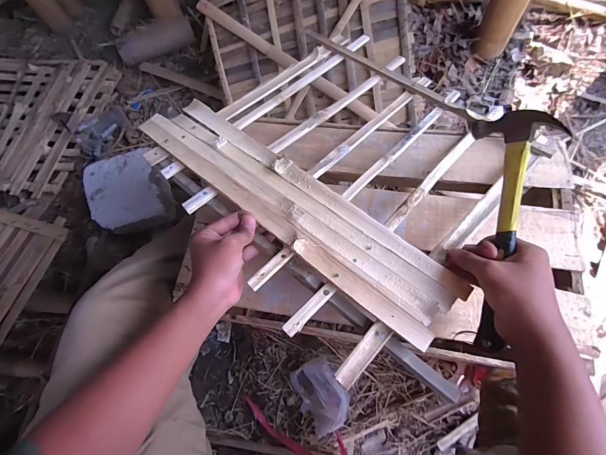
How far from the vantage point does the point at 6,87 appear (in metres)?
1.022

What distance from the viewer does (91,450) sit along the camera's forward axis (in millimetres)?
292

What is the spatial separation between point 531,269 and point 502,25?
0.935m

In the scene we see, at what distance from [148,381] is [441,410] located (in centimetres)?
60.3

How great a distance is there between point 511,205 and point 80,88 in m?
1.271

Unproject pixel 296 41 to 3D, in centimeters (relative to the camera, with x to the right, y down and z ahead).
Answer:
(-1.8, -49.0, 82.3)

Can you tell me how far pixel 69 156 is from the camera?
3.021ft

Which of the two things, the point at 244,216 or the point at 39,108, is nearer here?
the point at 244,216

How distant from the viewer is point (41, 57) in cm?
113.1

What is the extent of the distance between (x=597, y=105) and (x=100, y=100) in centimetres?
152.6

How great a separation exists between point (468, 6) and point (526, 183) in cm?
80.8

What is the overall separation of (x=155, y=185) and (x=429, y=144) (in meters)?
0.634

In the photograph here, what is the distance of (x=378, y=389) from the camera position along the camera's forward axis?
0.710 meters

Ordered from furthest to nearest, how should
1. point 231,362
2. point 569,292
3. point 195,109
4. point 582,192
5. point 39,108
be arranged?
point 39,108, point 582,192, point 231,362, point 195,109, point 569,292

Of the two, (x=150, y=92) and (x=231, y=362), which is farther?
(x=150, y=92)

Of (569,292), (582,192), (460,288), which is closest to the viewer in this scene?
(460,288)

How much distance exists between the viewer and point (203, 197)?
444 mm

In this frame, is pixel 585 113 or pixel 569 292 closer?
pixel 569 292

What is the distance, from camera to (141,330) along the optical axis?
0.383m

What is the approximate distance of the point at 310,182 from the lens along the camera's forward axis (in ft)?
1.500

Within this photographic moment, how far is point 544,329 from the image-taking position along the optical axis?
0.298 meters

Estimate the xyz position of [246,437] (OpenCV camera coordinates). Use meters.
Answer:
(-0.125, 0.463, 0.683)

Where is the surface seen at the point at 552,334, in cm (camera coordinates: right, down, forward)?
(23.0, 9.9, 29.6)
